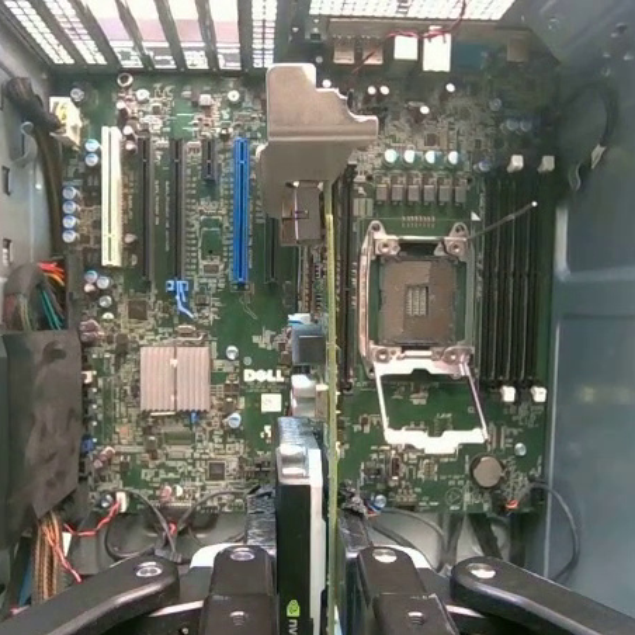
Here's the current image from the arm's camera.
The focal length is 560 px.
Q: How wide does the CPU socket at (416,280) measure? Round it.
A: 0.08 m
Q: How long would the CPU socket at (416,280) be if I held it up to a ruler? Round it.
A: 0.14 m
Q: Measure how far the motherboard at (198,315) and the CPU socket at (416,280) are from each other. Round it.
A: 0.14 m
